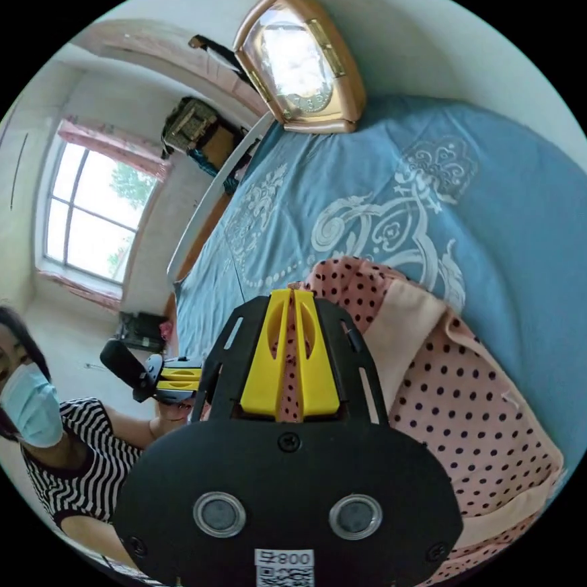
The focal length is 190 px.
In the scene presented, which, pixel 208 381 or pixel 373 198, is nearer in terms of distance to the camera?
pixel 208 381

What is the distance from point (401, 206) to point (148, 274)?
3.520 meters

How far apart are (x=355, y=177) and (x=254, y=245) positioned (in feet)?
0.811

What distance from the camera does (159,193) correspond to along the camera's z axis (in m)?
1.919

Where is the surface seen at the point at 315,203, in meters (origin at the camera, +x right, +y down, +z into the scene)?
(0.037, -0.152, 0.297)

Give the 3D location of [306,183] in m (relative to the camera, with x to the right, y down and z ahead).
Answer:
(0.025, -0.210, 0.328)

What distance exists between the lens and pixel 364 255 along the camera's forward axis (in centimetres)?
21.0

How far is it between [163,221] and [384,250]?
2.953m

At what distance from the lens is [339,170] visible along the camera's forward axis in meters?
0.276

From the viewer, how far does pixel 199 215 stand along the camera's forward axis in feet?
2.021

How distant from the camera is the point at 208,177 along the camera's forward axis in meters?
2.070

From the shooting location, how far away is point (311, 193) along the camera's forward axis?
1.017ft

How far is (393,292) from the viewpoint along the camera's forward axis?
0.525 ft

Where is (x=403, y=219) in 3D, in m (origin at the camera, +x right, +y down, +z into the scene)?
(0.123, -0.083, 0.181)

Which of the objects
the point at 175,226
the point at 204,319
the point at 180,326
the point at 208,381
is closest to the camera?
the point at 208,381

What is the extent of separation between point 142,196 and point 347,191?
3005 millimetres

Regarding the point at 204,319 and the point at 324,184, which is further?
the point at 204,319

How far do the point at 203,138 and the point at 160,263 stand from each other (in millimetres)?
2106

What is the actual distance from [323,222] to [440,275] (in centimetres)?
18.1

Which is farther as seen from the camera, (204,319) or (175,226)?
(175,226)

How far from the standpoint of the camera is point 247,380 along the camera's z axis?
0.066 metres

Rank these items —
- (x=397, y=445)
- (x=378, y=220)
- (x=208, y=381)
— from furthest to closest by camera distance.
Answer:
(x=378, y=220), (x=208, y=381), (x=397, y=445)

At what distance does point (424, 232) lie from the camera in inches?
6.35
